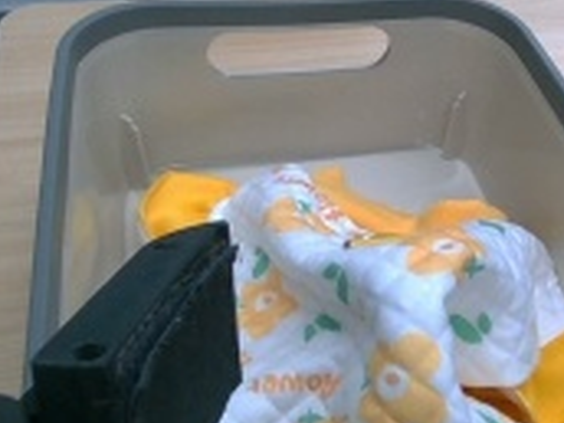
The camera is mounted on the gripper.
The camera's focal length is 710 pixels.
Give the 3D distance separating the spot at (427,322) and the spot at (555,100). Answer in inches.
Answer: Roughly 5.4 inches
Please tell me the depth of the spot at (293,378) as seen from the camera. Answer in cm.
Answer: Roughly 22.4 centimetres
